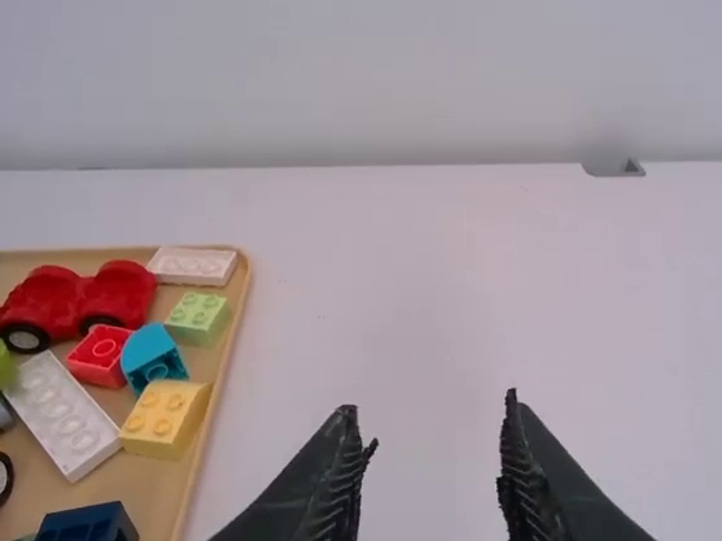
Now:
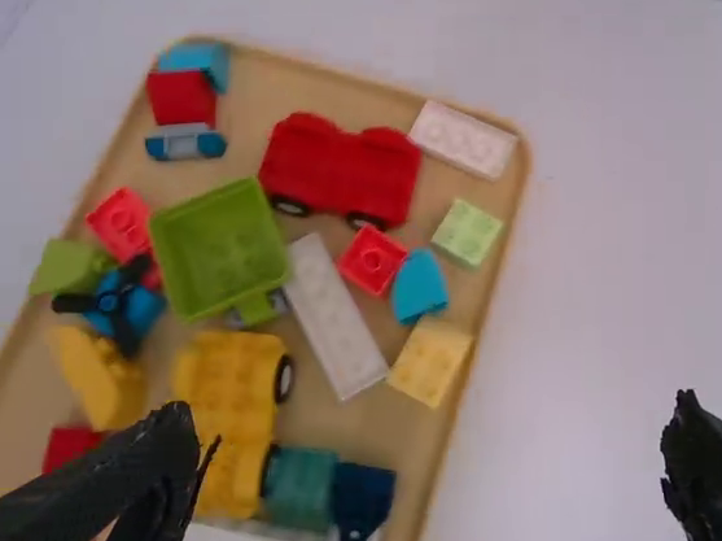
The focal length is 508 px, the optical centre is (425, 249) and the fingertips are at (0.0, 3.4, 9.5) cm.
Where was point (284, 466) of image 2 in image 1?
out of view
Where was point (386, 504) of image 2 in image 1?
[109, 530]
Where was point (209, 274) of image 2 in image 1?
out of view
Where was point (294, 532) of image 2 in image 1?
out of view
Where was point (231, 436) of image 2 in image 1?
out of view
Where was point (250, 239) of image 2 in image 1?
out of view
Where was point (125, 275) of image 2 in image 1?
out of view
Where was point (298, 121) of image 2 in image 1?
[38, 272]
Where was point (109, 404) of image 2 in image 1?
out of view
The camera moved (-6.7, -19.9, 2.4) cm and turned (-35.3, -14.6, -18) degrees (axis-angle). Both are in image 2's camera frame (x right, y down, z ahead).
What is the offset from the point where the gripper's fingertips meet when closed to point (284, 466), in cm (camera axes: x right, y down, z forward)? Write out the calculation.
Same point in image 1: out of view, so can't triangulate
Depth ≈ 26.9 cm
Right of the camera ≈ -7.6 cm
Down from the camera ≈ 11.6 cm
Offset = (right, down, depth) − fingertips = (-7.6, 11.6, 26.9) − (0.0, 3.4, 9.5) = (-7.6, 8.2, 17.4) cm
If I closed now, would that point be between the fingertips? no
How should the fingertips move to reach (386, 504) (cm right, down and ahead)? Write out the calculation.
Same point in image 1: (109, 530)
Lens distortion: small
Corrected for the turn = (109, 530) rotated by (35.3, 14.6, 18) degrees = (271, 114)
Parallax in y = 114 − 504 = -390 px
Pixels from centre = 114 − 249 = -135 px
Depth = (focal length × move down − pixels from centre × move ahead) / parallax = (508 × (-19.9) − (-135) × 2.4) / (-390) = (-10109.2 − (-324)) / (-390) = -9785.2 / (-390) = 25.1 cm
Right of the camera = (x − centre x) × depth / focal length = (386 − 425) × 25.1 / 508 = -1.9 cm
Down from the camera = (y − centre y) × depth / focal length = (504 − 249) × 25.1 / 508 = 12.6 cm
Offset = (right, down, depth) − fingertips = (-1.9, 12.6, 25.1) − (0.0, 3.4, 9.5) = (-1.9, 9.2, 15.6) cm
If I closed now, would that point be between the fingertips? no
